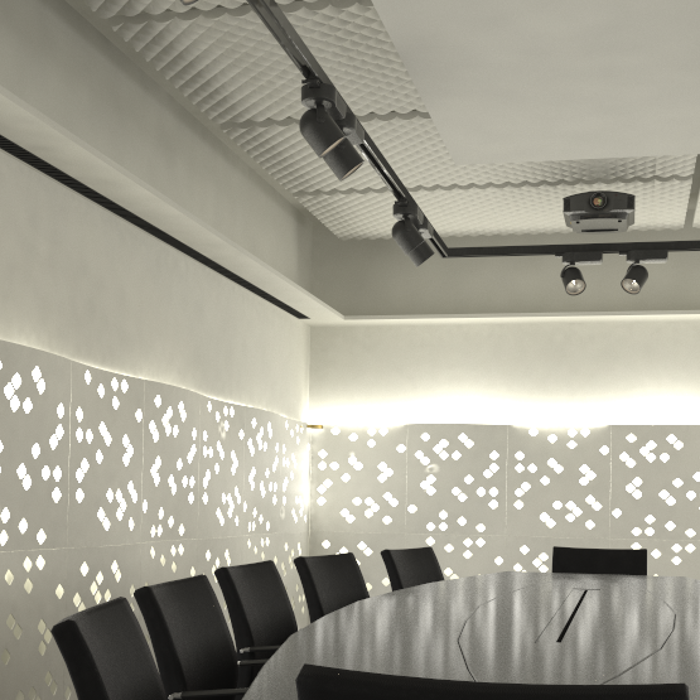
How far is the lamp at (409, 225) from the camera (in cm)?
425.9
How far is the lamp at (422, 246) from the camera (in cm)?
447.7
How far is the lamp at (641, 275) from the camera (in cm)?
492.4
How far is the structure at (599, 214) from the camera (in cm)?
528.2
